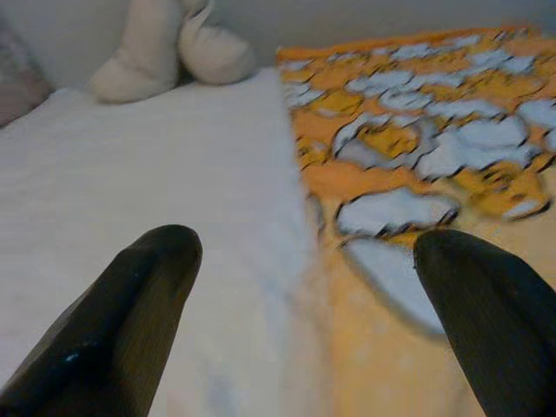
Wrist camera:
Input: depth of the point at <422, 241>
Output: about 10.2 centimetres
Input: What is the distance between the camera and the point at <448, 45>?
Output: about 94.7 centimetres
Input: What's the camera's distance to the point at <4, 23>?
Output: about 101.0 centimetres
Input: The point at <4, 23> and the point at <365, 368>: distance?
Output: about 131.8 centimetres
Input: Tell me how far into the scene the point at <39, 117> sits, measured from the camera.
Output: about 93.4 centimetres
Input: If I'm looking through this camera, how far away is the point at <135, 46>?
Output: about 92.6 centimetres
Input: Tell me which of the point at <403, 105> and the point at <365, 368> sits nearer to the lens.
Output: the point at <365, 368>
